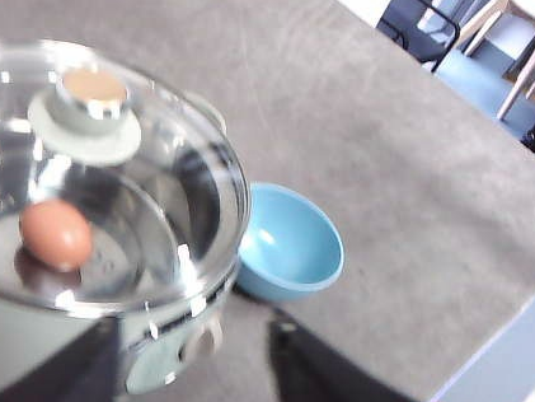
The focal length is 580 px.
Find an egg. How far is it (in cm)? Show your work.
Pixel: (55, 230)
Edge pixels: (29, 206), (84, 261)
Span in the image = sqrt((84 - 29)^2 + (261 - 206)^2) = 78 px
Real span: about 5.8 cm
Distance from the camera = focal length * real span / span in the image = 580 * 5.8 / 78 = 43.1 cm
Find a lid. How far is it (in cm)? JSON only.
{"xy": [1, 127], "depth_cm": 44.2}
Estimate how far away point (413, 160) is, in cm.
78.1
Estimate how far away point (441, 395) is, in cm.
55.4
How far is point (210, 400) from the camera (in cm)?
44.5
